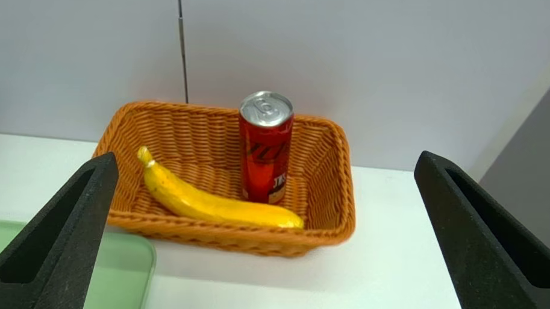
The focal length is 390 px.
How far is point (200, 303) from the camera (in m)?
0.43
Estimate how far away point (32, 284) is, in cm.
7.1
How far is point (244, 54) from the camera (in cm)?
46.0
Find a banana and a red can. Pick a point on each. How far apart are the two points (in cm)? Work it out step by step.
Banana: pixel (210, 203), depth ≈ 45.9 cm
Red can: pixel (266, 148), depth ≈ 41.4 cm
Gap across the image ≈ 8.6 cm
Depth gap = 45.9 − 41.4 = 4.5 cm
Total distance = √(gap across the image² + depth gap²) = √(8.6² + 4.5²) = 9.7 cm
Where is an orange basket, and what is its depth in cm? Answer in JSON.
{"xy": [204, 137], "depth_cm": 53.5}
